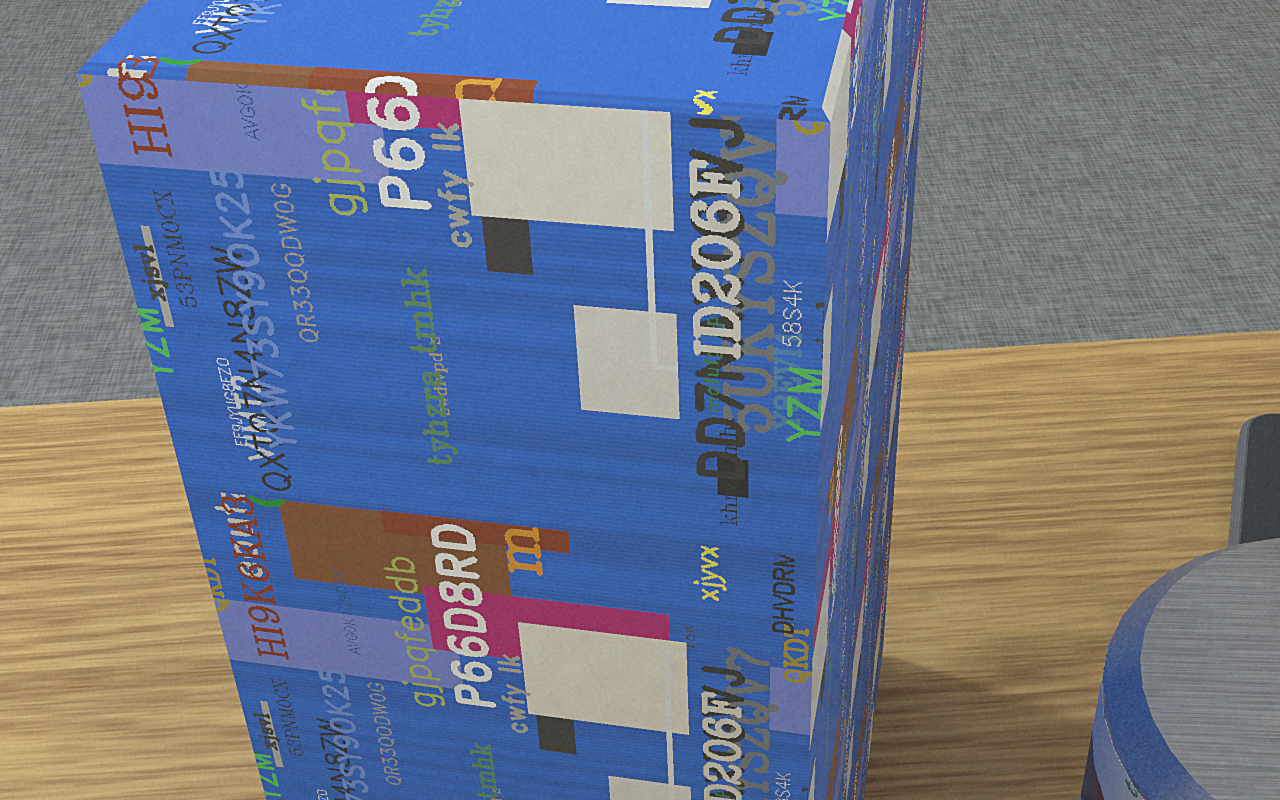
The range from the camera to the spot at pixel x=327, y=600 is 7 in.
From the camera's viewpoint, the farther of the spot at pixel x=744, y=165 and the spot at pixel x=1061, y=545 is the spot at pixel x=1061, y=545.
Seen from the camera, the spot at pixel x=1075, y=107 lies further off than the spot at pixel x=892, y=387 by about 72 in.
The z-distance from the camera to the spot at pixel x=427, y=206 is 6 in.
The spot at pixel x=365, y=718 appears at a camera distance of 7 in.
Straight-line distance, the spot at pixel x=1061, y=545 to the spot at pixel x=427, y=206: 12 in.
